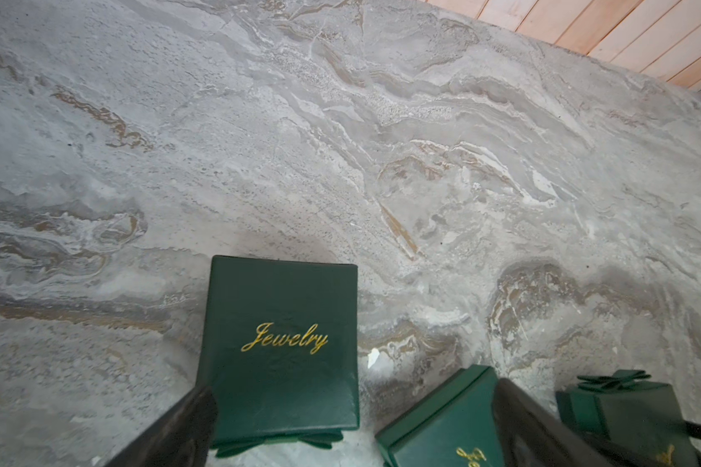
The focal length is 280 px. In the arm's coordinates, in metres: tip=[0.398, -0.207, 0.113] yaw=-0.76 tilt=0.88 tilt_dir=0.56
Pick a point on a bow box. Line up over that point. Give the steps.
Bow box: at (280, 347)
Where the gripper would land: (320, 378)
Error right in the picture ≈ -0.022 m
Error up in the picture ≈ 0.014 m
Picture right, in the arm's axes = (cos(yaw), sin(yaw)) = (cos(-0.76), sin(-0.76)) = (0.725, -0.689)
Picture up, in the arm's axes = (-sin(yaw), cos(yaw)) = (0.689, 0.725)
Move = error right * picture right + error up * picture up = -0.022 * (0.725, -0.689) + 0.014 * (0.689, 0.725) = (-0.006, 0.025) m
Target = tip + move = (0.398, -0.207) + (-0.006, 0.025) = (0.392, -0.182) m
Length of the move = sqrt((-0.006)^2 + 0.025^2) = 0.026 m
Lined up already (within 0.02 m)? 0.026 >= 0.02, so no
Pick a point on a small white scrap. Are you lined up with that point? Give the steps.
Small white scrap: at (372, 357)
Where the gripper would land: (320, 378)
Error right in the picture ≈ 0.043 m
Error up in the picture ≈ 0.007 m
Picture right, in the arm's axes = (cos(yaw), sin(yaw)) = (cos(-0.76), sin(-0.76)) = (0.725, -0.689)
Picture up, in the arm's axes = (-sin(yaw), cos(yaw)) = (0.689, 0.725)
Move = error right * picture right + error up * picture up = 0.043 * (0.725, -0.689) + 0.007 * (0.689, 0.725) = (0.036, -0.025) m
Target = tip + move = (0.398, -0.207) + (0.036, -0.025) = (0.434, -0.232) m
Length of the move = sqrt(0.036^2 + (-0.025)^2) = 0.044 m
Lined up (within 0.02 m)? 0.044 >= 0.02, so no
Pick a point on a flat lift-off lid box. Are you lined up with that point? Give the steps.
Flat lift-off lid box: at (436, 425)
Where the gripper would land: (320, 378)
Error right in the picture ≈ 0.068 m
Error up in the picture ≈ -0.025 m
Picture right, in the arm's axes = (cos(yaw), sin(yaw)) = (cos(-0.76), sin(-0.76)) = (0.725, -0.689)
Picture up, in the arm's axes = (-sin(yaw), cos(yaw)) = (0.689, 0.725)
Move = error right * picture right + error up * picture up = 0.068 * (0.725, -0.689) + (-0.025) * (0.689, 0.725) = (0.032, -0.065) m
Target = tip + move = (0.398, -0.207) + (0.032, -0.065) = (0.430, -0.272) m
Length of the move = sqrt(0.032^2 + (-0.065)^2) = 0.072 m
Lined up (within 0.02 m)? 0.072 >= 0.02, so no
